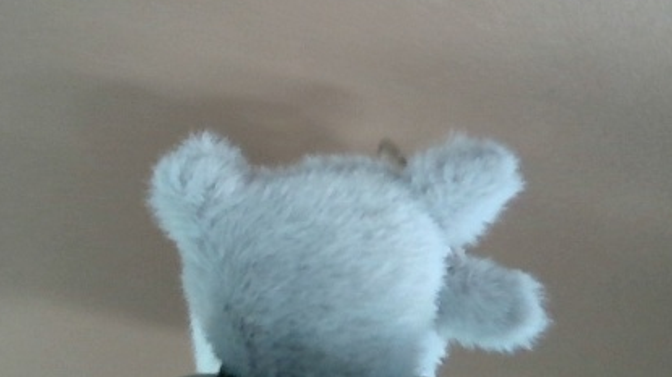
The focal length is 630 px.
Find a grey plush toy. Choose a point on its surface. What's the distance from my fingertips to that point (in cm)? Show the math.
Where the fingertips would meet: at (317, 375), depth: about 16.4 cm
Grey plush toy: at (331, 280), depth: about 12.3 cm
Ahead = object depth - fingertip depth = 12.3 - 16.4 = -4.1 cm
Right of the fingertips: about 0.5 cm
Down from the fingertips: about -3.4 cm
Total distance = sqrt(ahead^2 + right^2 + down^2) = sqrt((-4.1)^2 + 0.5^2 + (-3.4)^2) = 5.3 cm
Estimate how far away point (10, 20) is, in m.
0.208
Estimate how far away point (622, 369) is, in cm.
27.9
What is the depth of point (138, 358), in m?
0.251
